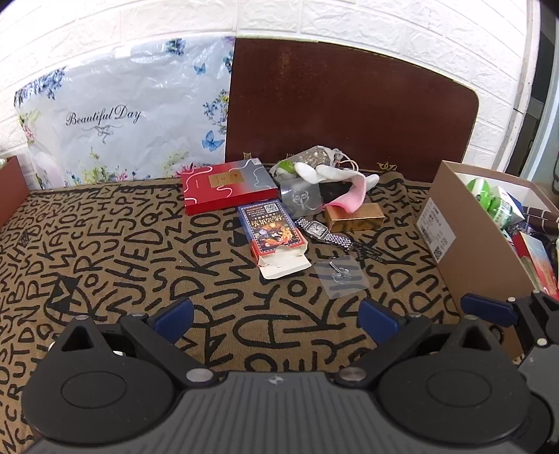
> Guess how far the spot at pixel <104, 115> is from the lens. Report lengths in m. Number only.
0.353
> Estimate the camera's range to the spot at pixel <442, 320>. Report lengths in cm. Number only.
25.0
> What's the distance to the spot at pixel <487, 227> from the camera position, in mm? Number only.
214
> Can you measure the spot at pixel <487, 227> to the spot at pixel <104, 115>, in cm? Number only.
59.0
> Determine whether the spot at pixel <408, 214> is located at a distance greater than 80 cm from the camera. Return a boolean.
False
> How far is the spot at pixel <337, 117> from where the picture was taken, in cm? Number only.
40.2
